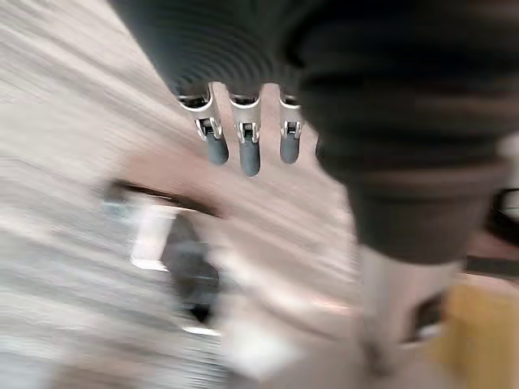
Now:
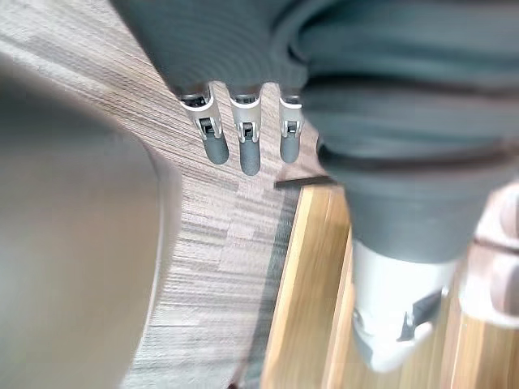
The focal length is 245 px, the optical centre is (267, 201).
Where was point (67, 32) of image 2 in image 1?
hidden
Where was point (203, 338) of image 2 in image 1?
out of view
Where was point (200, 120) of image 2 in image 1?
on the gripper
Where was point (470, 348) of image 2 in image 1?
out of view
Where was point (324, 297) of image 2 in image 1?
out of view
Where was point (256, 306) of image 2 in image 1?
out of view
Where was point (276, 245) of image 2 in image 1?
hidden
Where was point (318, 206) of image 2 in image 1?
hidden
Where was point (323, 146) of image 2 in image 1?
on the gripper
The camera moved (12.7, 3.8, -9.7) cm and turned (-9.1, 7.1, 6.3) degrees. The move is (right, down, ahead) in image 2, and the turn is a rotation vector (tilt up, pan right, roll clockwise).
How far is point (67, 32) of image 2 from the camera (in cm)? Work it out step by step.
Match in image 1: hidden, so can't triangulate
Depth ≈ 41.5 cm
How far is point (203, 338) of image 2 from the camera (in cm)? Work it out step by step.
Match in image 1: out of view, so can't triangulate
Depth ≈ 55.3 cm
